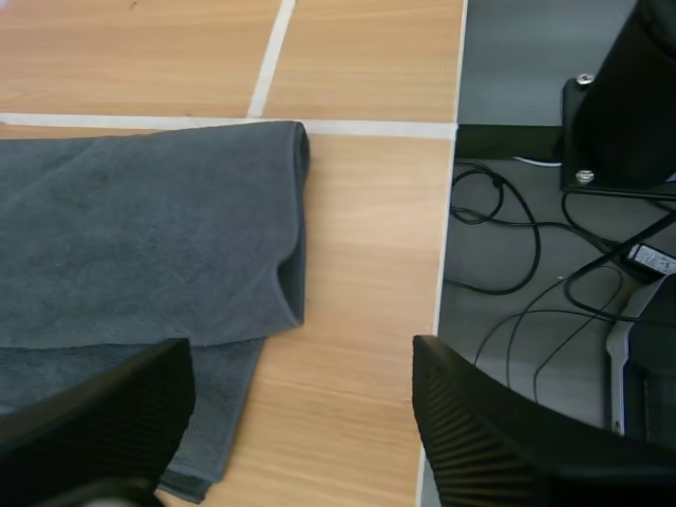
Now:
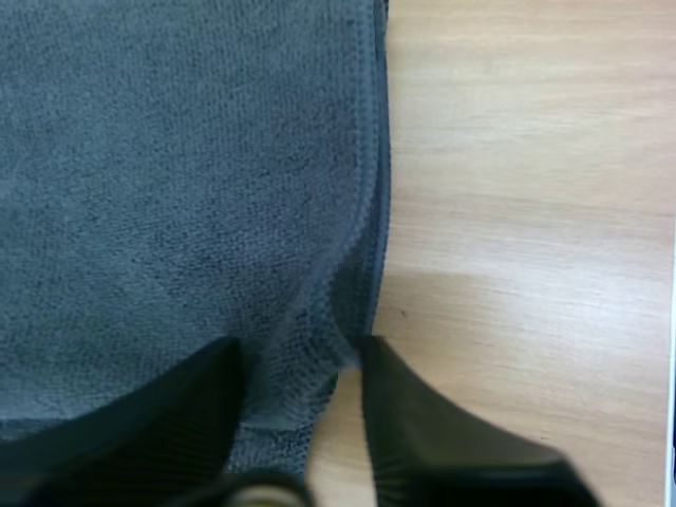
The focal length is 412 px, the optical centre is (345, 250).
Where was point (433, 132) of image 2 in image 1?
[332, 212]
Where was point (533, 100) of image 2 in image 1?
[381, 197]
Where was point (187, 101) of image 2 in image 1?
[211, 197]
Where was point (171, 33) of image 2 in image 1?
[204, 162]
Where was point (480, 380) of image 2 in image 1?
[347, 334]
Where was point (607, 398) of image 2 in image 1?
[408, 341]
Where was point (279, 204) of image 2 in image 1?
[252, 245]
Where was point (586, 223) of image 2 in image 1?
[402, 255]
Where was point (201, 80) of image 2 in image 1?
[218, 187]
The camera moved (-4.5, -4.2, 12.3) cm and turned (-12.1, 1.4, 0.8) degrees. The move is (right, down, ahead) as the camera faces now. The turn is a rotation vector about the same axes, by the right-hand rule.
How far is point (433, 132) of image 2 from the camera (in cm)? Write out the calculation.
Same point in image 1: (332, 212)
Lens distortion: small
Corrected for the turn = (332, 212) rotated by (12.1, -1.4, -0.8) degrees = (320, 121)
Disparity in x = 320 - 433 = -113 px
Pixels from centre = 320 - 345 = -25 px
Depth = (focal length × move right - pixels from centre × move ahead) / disparity = (412 × (-4.5) - (-25) × 12.3) / (-113) = (-1854 - (-307.5)) / (-113) = -1546.5 / (-113) = 13.7 cm
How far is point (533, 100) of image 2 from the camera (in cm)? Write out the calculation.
Same point in image 1: (381, 197)
Lens distortion: small
Corrected for the turn = (381, 197) rotated by (12.1, -1.4, -0.8) degrees = (371, 104)
Disparity in x = 371 - 533 = -162 px
Pixels from centre = 371 - 345 = 26 px
Depth = (focal length × move right - pixels from centre × move ahead) / disparity = (412 × (-4.5) - 26 × 12.3) / (-162) = (-1854 - 319.8) / (-162) = -2173.8 / (-162) = 13.4 cm
